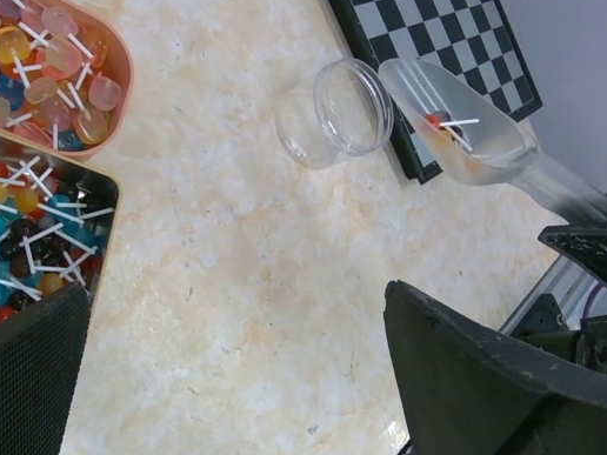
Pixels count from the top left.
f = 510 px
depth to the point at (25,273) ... 0.283 m
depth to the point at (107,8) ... 0.371 m
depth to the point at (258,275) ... 0.415 m
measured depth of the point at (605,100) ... 0.735 m
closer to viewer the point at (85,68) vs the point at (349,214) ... the point at (85,68)
